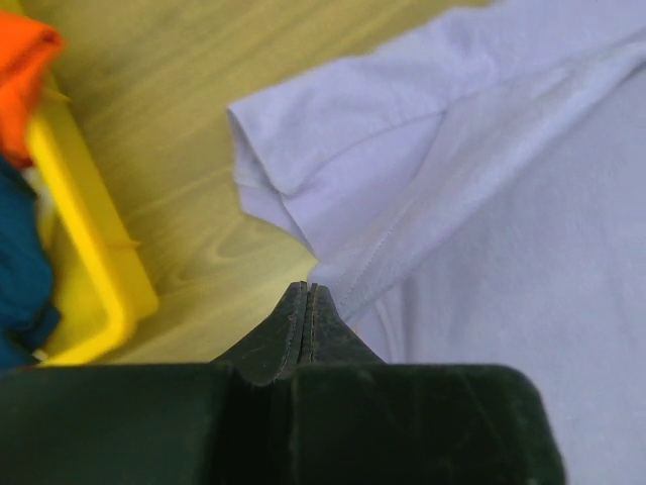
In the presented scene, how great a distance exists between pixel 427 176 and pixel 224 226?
0.476ft

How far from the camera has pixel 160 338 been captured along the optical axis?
0.293 m

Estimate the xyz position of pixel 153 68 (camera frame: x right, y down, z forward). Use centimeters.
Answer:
(-12.9, -13.5, 29.5)

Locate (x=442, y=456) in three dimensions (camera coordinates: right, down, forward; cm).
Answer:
(0.9, 1.5, 2.9)

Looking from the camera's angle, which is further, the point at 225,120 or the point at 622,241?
the point at 225,120

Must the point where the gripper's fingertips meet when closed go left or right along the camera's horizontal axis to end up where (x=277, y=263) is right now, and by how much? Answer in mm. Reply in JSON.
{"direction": "left", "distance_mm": 28}

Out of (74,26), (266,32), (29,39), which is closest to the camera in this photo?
(29,39)

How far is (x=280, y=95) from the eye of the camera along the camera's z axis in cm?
25.9

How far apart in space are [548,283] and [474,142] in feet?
0.325

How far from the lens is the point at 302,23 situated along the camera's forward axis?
27.6 cm

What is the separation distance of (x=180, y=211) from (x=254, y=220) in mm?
58

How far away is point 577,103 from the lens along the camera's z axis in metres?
0.234

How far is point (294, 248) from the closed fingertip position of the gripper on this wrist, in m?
0.128

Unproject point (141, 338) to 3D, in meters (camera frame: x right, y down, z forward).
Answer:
(-0.138, 0.068, 0.295)

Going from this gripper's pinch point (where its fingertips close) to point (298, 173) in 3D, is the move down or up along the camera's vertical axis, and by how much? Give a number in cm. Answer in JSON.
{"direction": "up", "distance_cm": 6.5}

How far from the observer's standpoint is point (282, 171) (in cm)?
25.9

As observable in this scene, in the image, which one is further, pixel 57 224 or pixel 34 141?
pixel 57 224

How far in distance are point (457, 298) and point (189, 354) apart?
0.635 feet

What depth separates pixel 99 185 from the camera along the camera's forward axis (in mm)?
289

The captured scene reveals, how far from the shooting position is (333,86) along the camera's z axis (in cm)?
25.6

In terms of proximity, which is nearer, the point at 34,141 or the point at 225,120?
the point at 34,141

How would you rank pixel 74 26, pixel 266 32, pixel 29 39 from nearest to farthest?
pixel 29 39, pixel 266 32, pixel 74 26

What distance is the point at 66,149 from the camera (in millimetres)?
268

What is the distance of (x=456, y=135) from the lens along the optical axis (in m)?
0.252

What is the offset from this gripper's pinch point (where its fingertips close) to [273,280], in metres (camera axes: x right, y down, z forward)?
(-0.031, 0.006, 0.129)

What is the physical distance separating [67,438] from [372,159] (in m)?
0.246

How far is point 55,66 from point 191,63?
11.6 centimetres
